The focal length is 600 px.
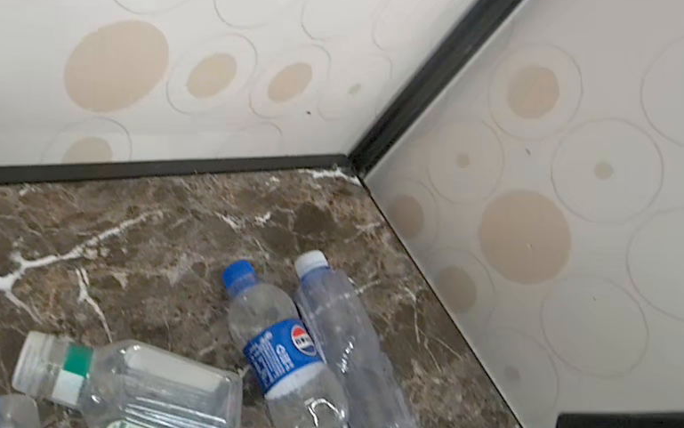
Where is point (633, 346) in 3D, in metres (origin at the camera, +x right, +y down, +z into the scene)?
(0.285, 0.126, 0.720)

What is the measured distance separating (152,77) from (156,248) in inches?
6.21

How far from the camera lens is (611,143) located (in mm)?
714

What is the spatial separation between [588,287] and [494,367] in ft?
0.493

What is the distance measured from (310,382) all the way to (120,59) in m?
0.316

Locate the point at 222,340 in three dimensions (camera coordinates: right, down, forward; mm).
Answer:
(-112, 108, 539)

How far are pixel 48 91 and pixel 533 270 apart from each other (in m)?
0.577

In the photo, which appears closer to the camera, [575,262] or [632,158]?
[632,158]

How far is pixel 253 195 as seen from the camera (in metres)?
0.681

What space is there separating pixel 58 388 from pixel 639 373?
591mm

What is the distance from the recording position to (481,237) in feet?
2.670

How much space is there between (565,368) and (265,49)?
47.6 centimetres

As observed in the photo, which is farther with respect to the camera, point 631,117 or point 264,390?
point 631,117

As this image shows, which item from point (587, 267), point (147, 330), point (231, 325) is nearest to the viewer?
point (147, 330)

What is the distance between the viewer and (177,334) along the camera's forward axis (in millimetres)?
511

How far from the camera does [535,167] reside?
2.511ft

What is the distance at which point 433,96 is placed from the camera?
819 millimetres

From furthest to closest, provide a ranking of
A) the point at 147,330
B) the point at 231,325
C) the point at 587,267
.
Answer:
the point at 587,267 → the point at 231,325 → the point at 147,330

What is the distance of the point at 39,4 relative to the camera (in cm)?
42.5

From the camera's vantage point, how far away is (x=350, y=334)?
573 mm

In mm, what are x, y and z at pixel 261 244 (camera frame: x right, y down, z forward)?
(-91, 31, 641)

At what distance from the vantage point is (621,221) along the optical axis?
71.5cm
